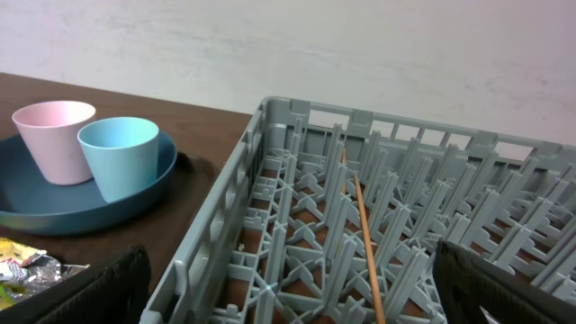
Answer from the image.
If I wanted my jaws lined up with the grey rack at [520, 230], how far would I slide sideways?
Probably 24.1 cm right.

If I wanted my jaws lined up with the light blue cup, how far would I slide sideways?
Probably 19.4 cm left.

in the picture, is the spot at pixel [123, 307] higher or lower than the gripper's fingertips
The spot at pixel [123, 307] is lower in the picture.

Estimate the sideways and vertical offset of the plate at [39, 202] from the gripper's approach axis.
It's 27.3 cm left and 10.4 cm down in the gripper's frame.

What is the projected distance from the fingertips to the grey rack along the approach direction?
Still 17.1 cm.

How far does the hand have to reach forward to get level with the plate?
19.7 cm in the pointing direction.

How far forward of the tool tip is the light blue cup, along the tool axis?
Still 24.3 cm.

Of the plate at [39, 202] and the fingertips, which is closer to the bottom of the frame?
The fingertips are closer to the bottom edge than the plate at [39, 202].

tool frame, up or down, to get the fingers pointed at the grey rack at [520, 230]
It's down in the gripper's frame.

